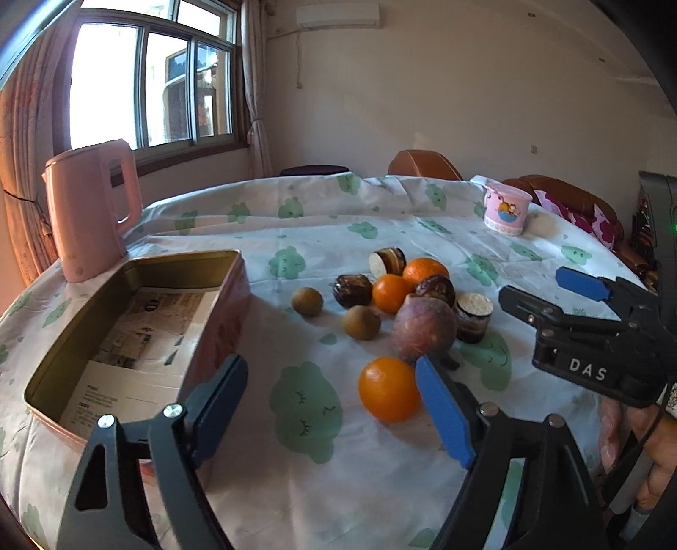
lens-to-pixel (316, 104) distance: 2.019 metres
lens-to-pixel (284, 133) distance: 2.200 metres
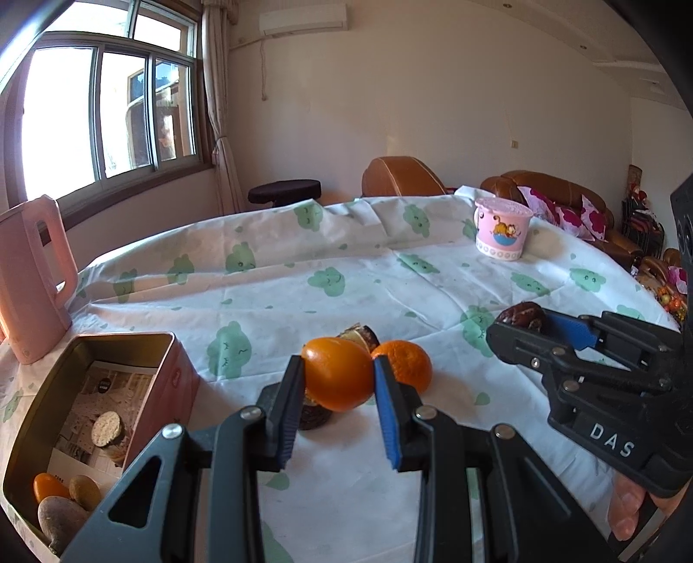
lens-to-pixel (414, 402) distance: 0.086 metres
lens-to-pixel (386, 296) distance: 0.286 metres
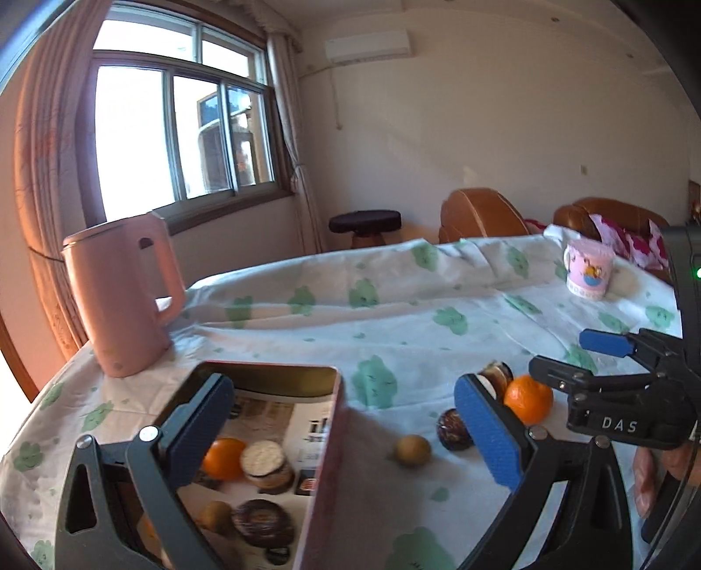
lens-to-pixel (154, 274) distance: 1.015 metres
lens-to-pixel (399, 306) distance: 0.377 metres
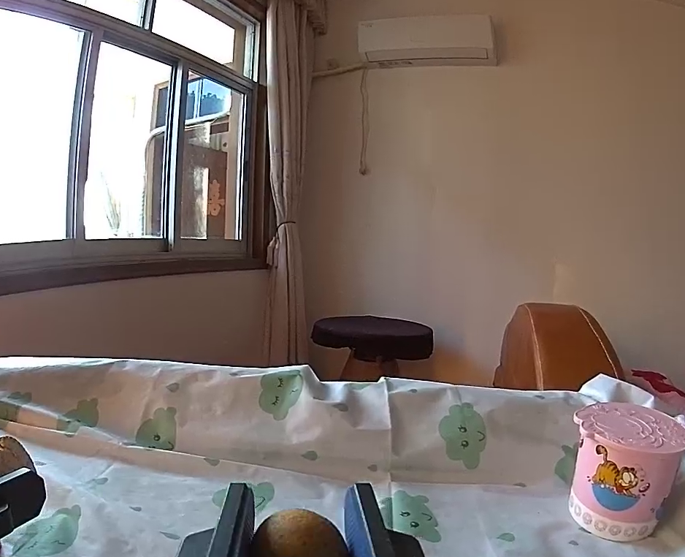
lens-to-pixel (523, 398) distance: 0.411 metres
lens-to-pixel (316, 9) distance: 2.512 metres
